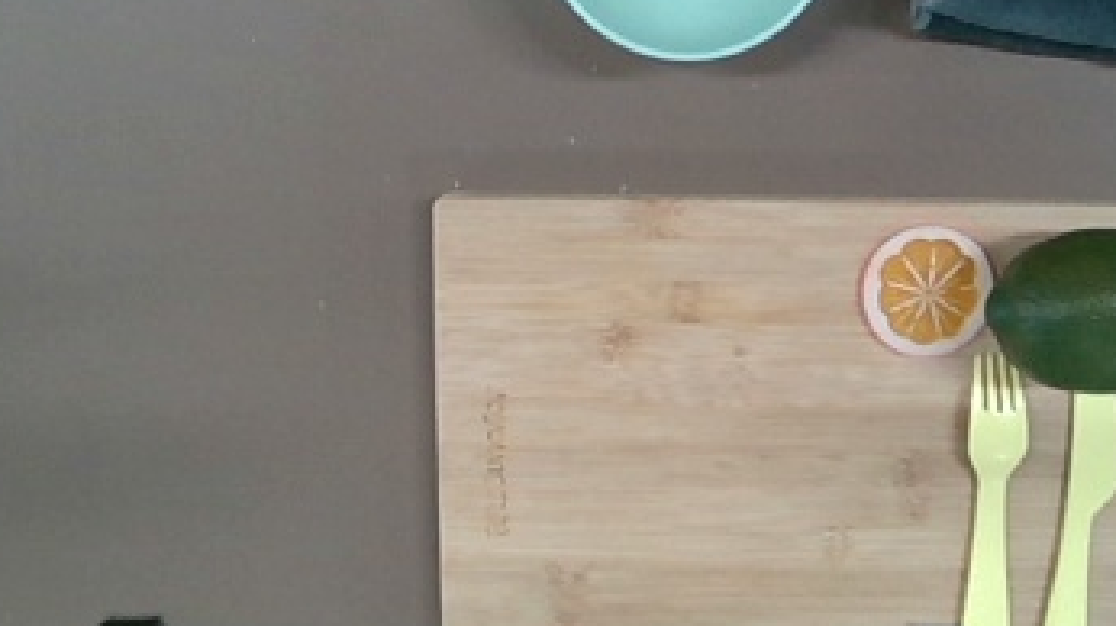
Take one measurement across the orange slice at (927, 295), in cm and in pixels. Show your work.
True size: about 5.6 cm
Edge pixels: (927, 227), (927, 353)
Size in the image = 353 - 227 = 126 px
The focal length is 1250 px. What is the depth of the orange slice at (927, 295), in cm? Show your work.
Depth = focal length * true size / size in the image = 1250 * 5.6 / 126 = 55.6 cm
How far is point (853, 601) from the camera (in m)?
0.573
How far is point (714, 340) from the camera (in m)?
0.552
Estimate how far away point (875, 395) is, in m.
0.554
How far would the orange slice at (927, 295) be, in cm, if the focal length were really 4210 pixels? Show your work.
Depth = focal length * true size / size in the image = 4210 * 5.6 / 126 = 187.1 cm
